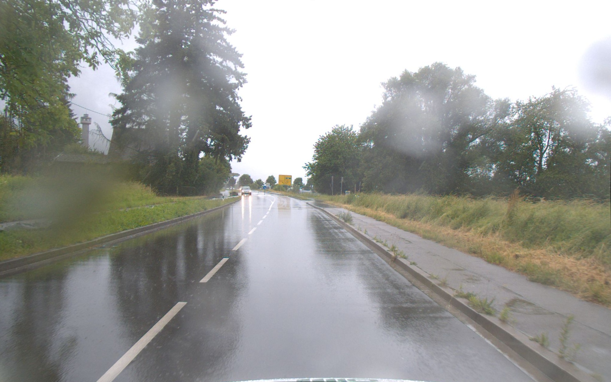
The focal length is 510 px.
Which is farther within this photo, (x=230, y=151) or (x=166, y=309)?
(x=230, y=151)

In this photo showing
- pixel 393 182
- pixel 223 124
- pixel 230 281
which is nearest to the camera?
pixel 230 281

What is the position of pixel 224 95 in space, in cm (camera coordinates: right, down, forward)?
(-958, -972, 5698)

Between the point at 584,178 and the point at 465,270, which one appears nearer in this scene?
the point at 465,270

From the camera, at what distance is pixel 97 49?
12.1m

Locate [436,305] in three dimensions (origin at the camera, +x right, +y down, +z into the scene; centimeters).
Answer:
(170, 151, 692)

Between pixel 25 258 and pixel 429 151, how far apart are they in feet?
208

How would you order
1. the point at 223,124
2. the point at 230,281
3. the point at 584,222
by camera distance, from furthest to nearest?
the point at 223,124
the point at 584,222
the point at 230,281

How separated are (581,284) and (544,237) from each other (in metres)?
4.24

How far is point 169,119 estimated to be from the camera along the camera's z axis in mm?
59748

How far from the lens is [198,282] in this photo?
843cm

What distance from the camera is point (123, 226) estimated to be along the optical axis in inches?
655

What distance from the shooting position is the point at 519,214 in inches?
559

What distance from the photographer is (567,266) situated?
875 cm

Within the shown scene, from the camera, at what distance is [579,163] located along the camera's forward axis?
65430 millimetres

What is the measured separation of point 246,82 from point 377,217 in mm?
47993

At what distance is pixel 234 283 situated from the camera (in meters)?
8.41

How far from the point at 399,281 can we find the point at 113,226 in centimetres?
1036

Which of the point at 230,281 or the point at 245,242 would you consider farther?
the point at 245,242

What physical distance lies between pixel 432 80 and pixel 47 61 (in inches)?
2441

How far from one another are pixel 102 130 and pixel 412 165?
3972 cm

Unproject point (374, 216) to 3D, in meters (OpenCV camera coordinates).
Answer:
(3.29, 1.40, 26.43)

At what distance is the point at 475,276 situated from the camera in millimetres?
8948
